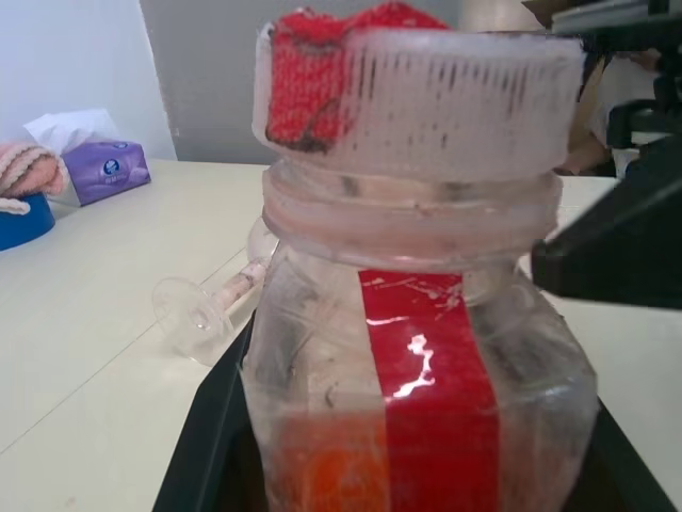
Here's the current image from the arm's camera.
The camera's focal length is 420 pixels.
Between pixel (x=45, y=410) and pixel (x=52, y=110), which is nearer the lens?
pixel (x=45, y=410)
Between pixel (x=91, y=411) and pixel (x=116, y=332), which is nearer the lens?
pixel (x=91, y=411)
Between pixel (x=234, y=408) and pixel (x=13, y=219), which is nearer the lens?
pixel (x=234, y=408)
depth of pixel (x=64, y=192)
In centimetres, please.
56.2 centimeters
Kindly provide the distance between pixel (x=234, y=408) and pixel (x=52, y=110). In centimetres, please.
75.9 centimeters
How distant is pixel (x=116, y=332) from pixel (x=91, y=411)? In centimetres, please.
8.2 centimeters
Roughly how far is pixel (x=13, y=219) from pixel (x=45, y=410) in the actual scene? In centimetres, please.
32.5 centimeters
